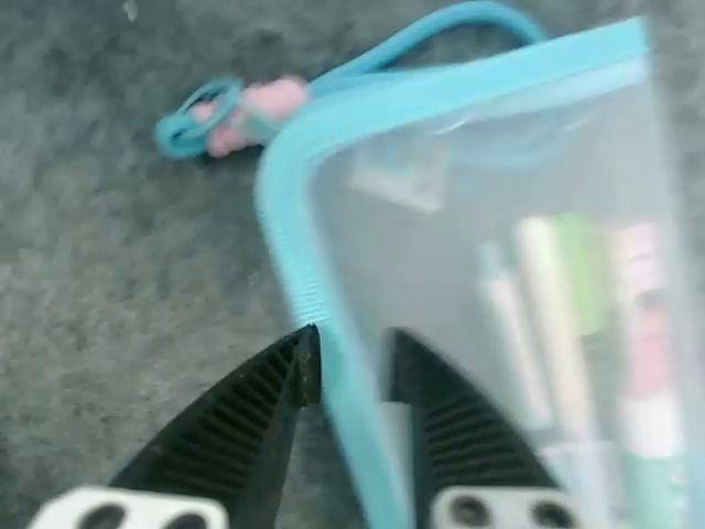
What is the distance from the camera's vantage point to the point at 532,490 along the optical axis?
0.259 ft

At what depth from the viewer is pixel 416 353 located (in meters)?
0.122

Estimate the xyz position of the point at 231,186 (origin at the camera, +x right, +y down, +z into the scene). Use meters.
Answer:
(-0.038, -0.022, 0.143)

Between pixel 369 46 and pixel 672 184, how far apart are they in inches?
4.74

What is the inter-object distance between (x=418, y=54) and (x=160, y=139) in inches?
3.15

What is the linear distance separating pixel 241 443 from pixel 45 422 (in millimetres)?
80

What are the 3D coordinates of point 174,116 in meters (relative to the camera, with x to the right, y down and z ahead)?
(-0.052, -0.041, 0.136)

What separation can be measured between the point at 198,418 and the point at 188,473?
0.013 m

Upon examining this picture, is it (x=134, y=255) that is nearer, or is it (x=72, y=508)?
(x=72, y=508)

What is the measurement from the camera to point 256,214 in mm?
145

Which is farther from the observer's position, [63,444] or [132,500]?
[63,444]

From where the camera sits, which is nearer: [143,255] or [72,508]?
[72,508]

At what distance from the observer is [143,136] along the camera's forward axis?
0.136m

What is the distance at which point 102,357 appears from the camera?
138 mm

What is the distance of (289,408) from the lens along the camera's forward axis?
0.344ft

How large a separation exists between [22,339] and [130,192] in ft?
0.159

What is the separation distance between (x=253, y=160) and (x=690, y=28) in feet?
0.539

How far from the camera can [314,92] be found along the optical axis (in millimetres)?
145

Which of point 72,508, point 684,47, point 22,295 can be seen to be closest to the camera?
point 72,508

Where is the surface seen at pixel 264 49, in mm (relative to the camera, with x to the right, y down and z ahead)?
(-28, -61, 142)

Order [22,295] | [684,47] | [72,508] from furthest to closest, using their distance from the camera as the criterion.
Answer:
[684,47]
[22,295]
[72,508]

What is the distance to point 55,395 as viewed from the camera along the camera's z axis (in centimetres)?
13.6

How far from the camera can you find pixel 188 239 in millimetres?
141
